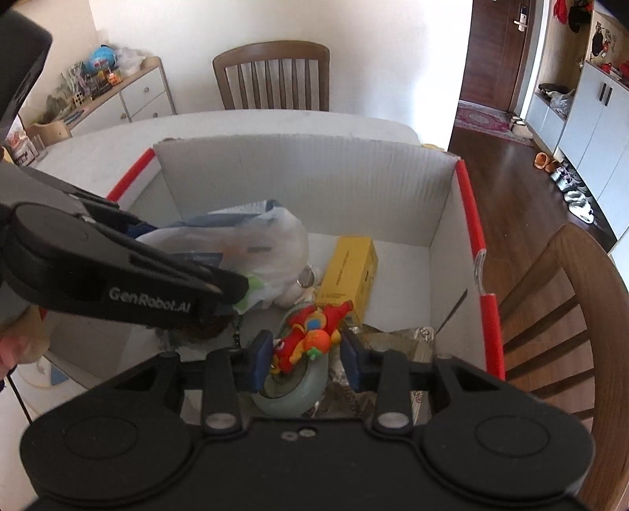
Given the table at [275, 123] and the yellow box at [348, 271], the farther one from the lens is the table.
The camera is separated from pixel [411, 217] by 0.253m.
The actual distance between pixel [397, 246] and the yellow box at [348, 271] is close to 0.083m.
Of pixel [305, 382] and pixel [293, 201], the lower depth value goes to pixel [305, 382].
